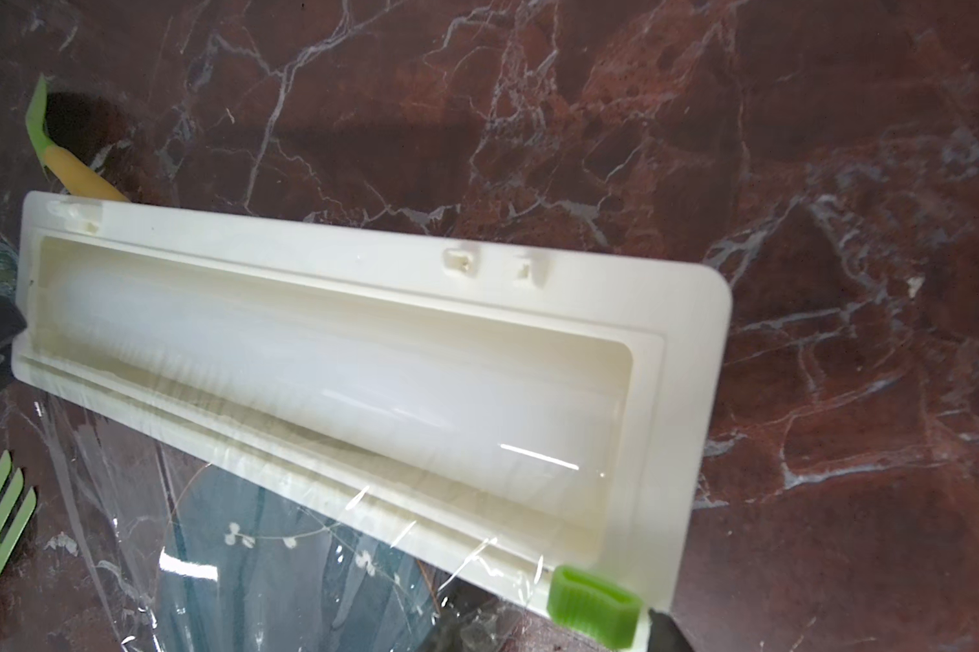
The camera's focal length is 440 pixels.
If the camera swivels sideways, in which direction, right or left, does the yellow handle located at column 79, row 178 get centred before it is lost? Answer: Left
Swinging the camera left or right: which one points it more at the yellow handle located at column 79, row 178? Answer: Left
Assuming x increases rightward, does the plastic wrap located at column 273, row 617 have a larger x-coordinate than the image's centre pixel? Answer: No
